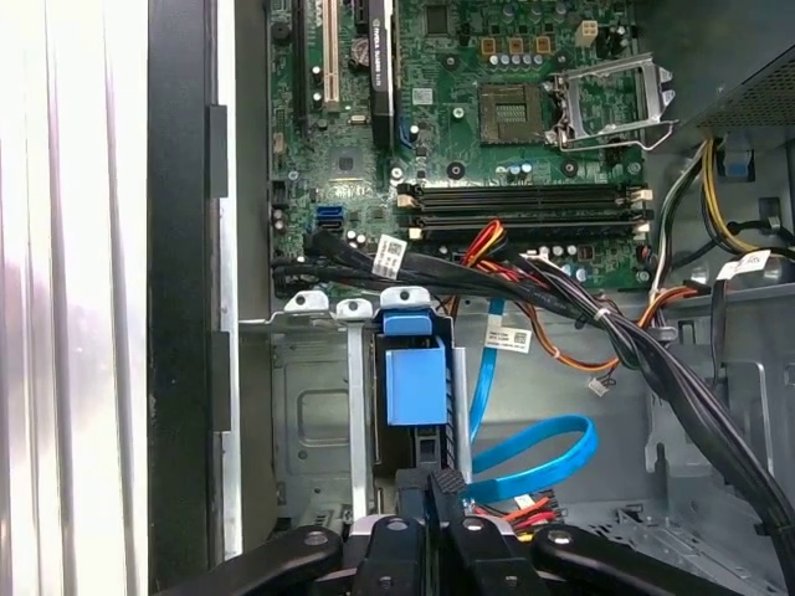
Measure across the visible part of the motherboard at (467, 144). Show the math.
Actual size ≈ 22.7 cm
Edges: (272, 144), (632, 144)
Size in pixels = 632 - 272 = 360 px
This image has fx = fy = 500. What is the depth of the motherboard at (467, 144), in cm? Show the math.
Depth = focal length * actual size / size in pixels = 500 * 22.7 / 360 = 31.5 cm
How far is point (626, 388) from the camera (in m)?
0.33
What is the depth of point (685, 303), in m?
0.28
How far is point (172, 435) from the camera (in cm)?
15.0
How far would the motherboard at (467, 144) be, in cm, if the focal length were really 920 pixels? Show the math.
Depth = focal length * actual size / size in pixels = 920 * 22.7 / 360 = 58.0 cm
